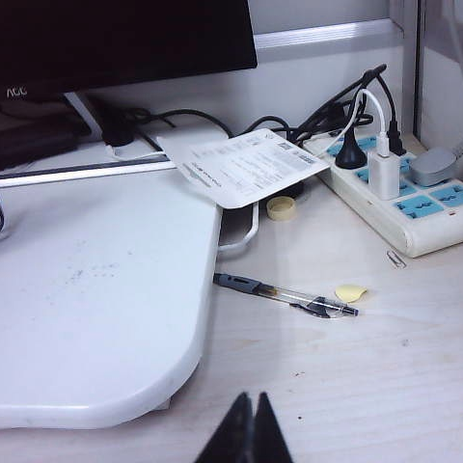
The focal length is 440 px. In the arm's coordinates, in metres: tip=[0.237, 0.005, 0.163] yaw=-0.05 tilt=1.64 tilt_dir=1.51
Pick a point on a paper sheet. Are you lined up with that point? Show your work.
Paper sheet: at (246, 167)
Spot straight below the gripper: below the picture
Error right in the picture ~ -0.056 m
Error up in the picture ~ 0.366 m
Picture right, in the arm's axes = (cos(yaw), sin(yaw)) = (cos(-0.05), sin(-0.05)) = (0.999, -0.050)
Picture up, in the arm's axes = (-sin(yaw), cos(yaw)) = (0.050, 0.999)
Move = error right * picture right + error up * picture up = -0.056 * (0.999, -0.050) + 0.366 * (0.050, 0.999) = (-0.038, 0.368) m
Target = tip + move = (0.237, 0.005) + (-0.038, 0.368) = (0.199, 0.373) m
Length of the move = sqrt((-0.038)**2 + 0.368**2) = 0.370 m
Lined up (within 0.02 m)? 0.370 >= 0.02, so no
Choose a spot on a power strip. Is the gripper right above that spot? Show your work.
Power strip: at (411, 187)
Spot straight below the gripper: below the picture
Error right in the picture ~ 0.106 m
Error up in the picture ~ 0.335 m
Picture right, in the arm's axes = (cos(yaw), sin(yaw)) = (cos(-0.05), sin(-0.05)) = (0.999, -0.050)
Picture up, in the arm's axes = (-sin(yaw), cos(yaw)) = (0.050, 0.999)
Move = error right * picture right + error up * picture up = 0.106 * (0.999, -0.050) + 0.335 * (0.050, 0.999) = (0.123, 0.329) m
Target = tip + move = (0.237, 0.005) + (0.123, 0.329) = (0.360, 0.334) m
Length of the move = sqrt(0.123**2 + 0.329**2) = 0.351 m
Lined up (within 0.02 m)? 0.351 >= 0.02, so no
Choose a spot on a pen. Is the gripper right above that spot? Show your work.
Pen: at (285, 294)
Spot straight below the gripper: below the picture
Error right in the picture ~ -0.019 m
Error up in the picture ~ 0.230 m
Picture right, in the arm's axes = (cos(yaw), sin(yaw)) = (cos(-0.05), sin(-0.05)) = (0.999, -0.050)
Picture up, in the arm's axes = (-sin(yaw), cos(yaw)) = (0.050, 0.999)
Move = error right * picture right + error up * picture up = -0.019 * (0.999, -0.050) + 0.230 * (0.050, 0.999) = (-0.007, 0.231) m
Target = tip + move = (0.237, 0.005) + (-0.007, 0.231) = (0.230, 0.236) m
Length of the move = sqrt((-0.007)**2 + 0.231**2) = 0.231 m
Lined up (within 0.02 m)? 0.231 >= 0.02, so no
